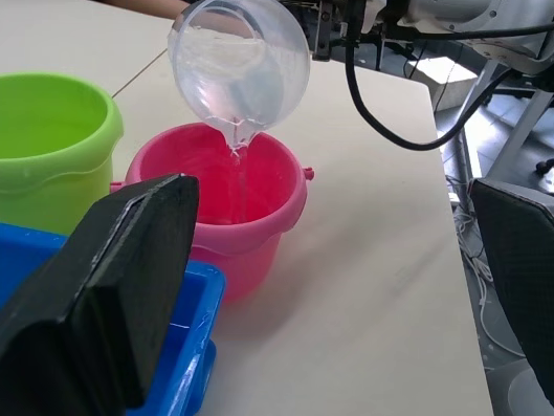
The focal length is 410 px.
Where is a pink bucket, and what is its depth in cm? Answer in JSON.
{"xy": [241, 248], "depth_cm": 25.8}
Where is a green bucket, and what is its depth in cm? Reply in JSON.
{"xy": [52, 175], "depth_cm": 25.8}
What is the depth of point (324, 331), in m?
0.29
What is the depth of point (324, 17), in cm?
29.1
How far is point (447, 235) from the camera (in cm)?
40.5
